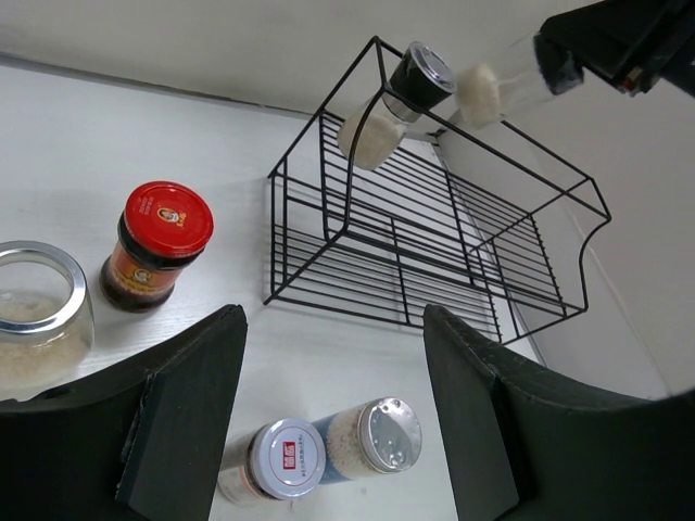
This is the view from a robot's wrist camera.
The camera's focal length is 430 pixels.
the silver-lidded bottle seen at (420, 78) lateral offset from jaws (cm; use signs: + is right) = 7.3
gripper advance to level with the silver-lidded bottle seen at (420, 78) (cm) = 31.2
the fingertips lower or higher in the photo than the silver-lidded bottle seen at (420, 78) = lower
